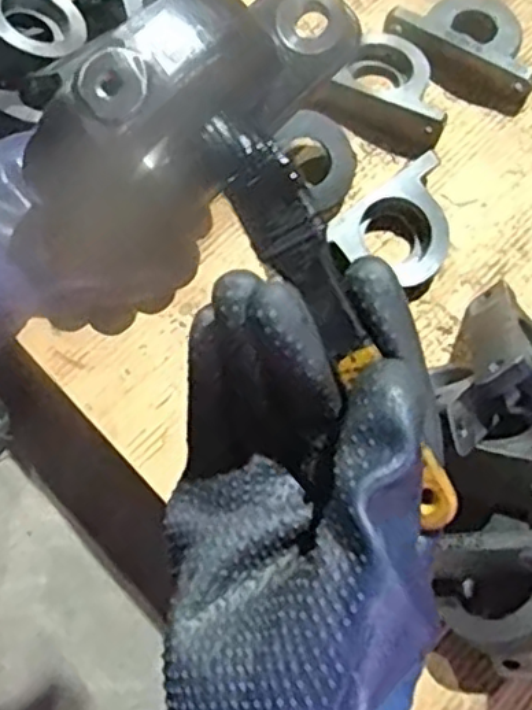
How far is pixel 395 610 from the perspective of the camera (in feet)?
0.767

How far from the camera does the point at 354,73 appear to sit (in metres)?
0.756

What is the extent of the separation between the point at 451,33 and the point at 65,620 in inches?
25.63

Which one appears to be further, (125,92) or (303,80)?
(303,80)

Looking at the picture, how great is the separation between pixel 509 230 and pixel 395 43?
0.675ft

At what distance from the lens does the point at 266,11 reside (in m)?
0.282

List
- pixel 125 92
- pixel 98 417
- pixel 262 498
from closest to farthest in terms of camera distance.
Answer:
pixel 125 92 < pixel 262 498 < pixel 98 417

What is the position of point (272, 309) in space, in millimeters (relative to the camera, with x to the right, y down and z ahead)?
(2, -13, 230)

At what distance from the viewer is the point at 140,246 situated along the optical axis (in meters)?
0.273

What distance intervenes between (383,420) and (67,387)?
465 millimetres

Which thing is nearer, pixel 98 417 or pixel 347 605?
pixel 347 605

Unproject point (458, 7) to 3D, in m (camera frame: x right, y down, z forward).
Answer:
(0.192, -0.344, 0.765)

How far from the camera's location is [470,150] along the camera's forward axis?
2.424 ft

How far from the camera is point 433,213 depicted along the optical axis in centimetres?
68.7

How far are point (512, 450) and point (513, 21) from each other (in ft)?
1.463

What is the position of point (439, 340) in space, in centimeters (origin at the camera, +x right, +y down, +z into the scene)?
(14.5, -1.4, 68.2)

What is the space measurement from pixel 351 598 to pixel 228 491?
0.200 feet

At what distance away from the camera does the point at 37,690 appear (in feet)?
2.372

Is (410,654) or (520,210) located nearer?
(410,654)

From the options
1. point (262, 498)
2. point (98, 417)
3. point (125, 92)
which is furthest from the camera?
point (98, 417)

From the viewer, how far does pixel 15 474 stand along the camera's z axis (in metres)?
0.771

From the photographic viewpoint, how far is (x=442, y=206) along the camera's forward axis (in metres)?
0.722

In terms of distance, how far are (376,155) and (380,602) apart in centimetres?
57.8
